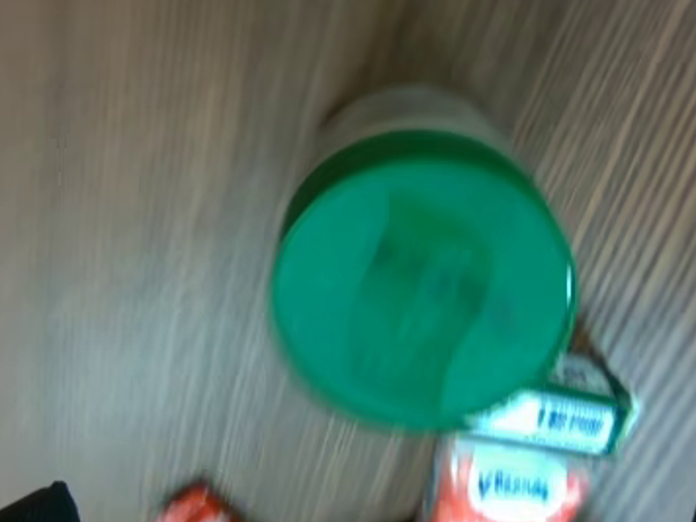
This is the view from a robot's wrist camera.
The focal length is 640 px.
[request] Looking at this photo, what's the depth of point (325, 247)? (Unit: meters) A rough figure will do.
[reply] Roughly 0.13 m.
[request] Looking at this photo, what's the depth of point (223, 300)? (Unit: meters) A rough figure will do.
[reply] Roughly 0.23 m.
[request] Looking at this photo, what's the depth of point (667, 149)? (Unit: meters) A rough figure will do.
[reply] Roughly 0.20 m.
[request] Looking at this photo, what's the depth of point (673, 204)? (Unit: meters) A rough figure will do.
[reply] Roughly 0.21 m.
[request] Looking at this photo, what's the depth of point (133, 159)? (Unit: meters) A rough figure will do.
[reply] Roughly 0.21 m.
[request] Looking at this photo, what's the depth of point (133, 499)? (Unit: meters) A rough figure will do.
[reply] Roughly 0.27 m.
